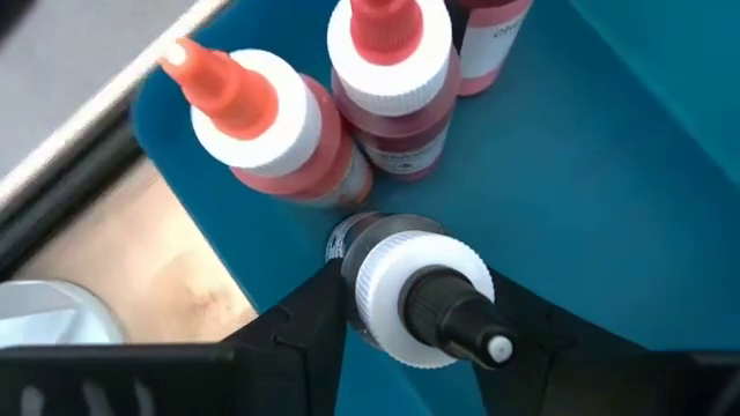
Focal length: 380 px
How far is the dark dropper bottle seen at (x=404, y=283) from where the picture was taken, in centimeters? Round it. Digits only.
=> 7
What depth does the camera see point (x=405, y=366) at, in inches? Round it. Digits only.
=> 6
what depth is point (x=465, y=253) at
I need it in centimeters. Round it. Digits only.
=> 8
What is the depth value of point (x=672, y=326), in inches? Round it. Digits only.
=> 6
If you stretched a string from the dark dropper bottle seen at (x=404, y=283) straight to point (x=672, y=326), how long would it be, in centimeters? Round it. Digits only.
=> 15
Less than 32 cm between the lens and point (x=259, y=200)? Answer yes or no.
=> Yes.
